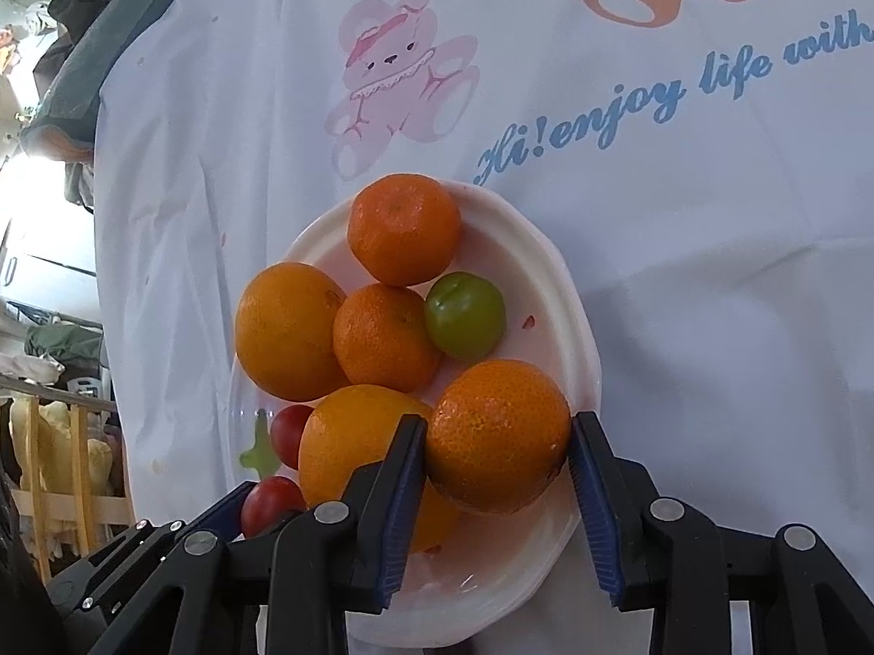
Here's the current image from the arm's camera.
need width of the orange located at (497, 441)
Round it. 3 cm.
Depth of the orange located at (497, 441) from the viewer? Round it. 10 cm.
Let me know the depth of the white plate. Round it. 14 cm.
